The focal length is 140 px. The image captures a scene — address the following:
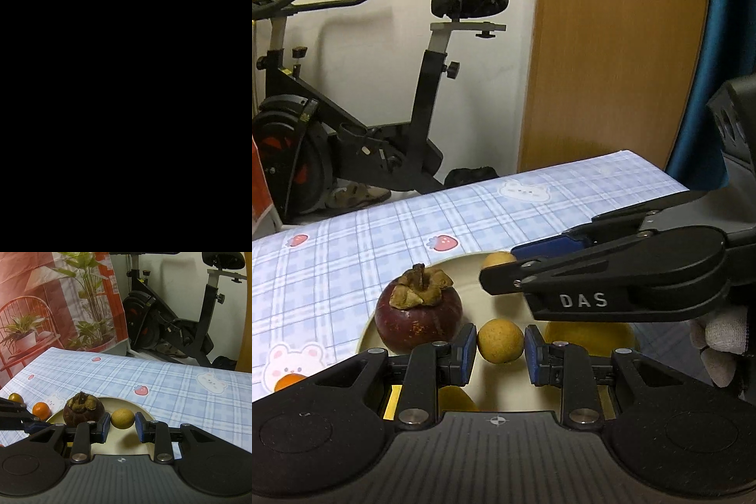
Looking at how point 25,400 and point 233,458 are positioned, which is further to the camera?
point 25,400

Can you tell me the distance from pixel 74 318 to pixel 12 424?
86.9 centimetres

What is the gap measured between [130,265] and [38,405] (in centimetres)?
143.3

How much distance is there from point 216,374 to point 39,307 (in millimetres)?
902

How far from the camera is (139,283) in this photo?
852 millimetres

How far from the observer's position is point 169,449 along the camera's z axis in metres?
0.06

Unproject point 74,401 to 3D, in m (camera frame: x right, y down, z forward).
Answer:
(-0.067, 0.031, 0.180)

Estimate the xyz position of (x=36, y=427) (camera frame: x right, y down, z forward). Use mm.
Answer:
(-91, 51, 122)

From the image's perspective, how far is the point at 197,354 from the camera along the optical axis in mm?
811

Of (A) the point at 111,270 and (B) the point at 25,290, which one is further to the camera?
(A) the point at 111,270

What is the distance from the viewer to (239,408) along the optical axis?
0.18 metres

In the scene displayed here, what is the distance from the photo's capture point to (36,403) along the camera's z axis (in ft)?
0.78

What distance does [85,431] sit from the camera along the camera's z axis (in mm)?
84

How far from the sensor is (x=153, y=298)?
2.779 ft

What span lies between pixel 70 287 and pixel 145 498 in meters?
0.97

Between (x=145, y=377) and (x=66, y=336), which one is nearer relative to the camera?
(x=145, y=377)

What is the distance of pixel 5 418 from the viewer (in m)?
0.10

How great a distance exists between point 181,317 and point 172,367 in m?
0.95

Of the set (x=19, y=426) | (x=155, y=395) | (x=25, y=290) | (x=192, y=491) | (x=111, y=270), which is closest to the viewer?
(x=192, y=491)

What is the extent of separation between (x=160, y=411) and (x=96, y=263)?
982 millimetres

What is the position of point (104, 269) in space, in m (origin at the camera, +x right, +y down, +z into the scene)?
(-0.138, -0.737, 0.767)

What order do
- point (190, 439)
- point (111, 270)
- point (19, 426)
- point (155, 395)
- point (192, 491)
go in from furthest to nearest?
point (111, 270)
point (155, 395)
point (19, 426)
point (190, 439)
point (192, 491)

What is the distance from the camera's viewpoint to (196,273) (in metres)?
0.71
